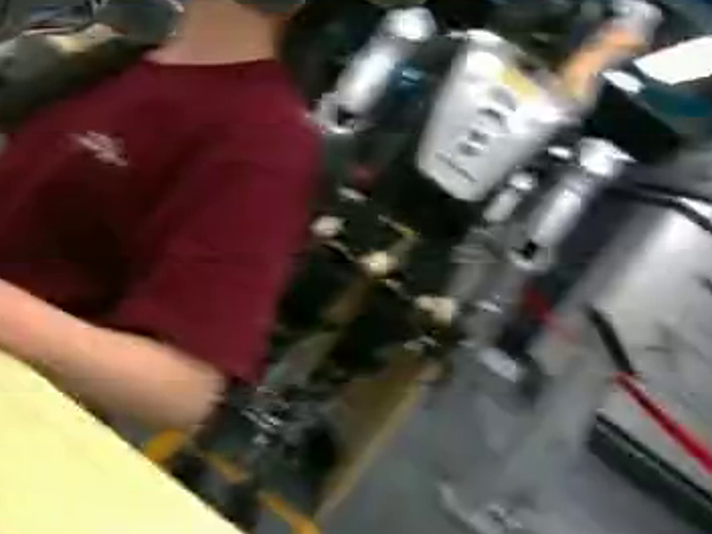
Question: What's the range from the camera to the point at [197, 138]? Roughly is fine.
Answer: 29 in

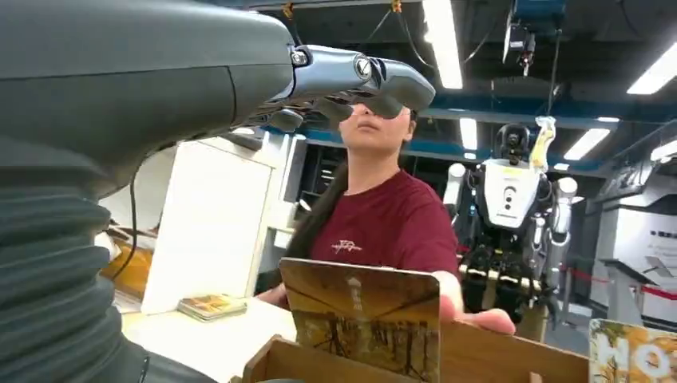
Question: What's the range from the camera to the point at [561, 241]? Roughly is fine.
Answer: 60 in

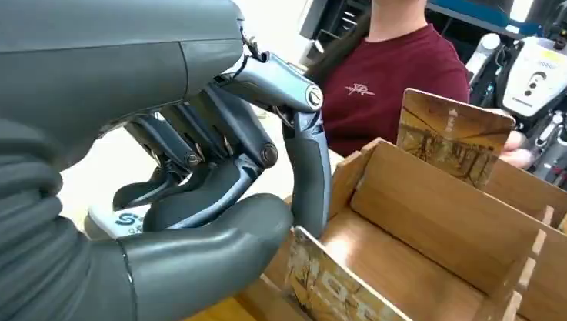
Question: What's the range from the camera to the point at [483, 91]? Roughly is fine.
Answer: 59 in

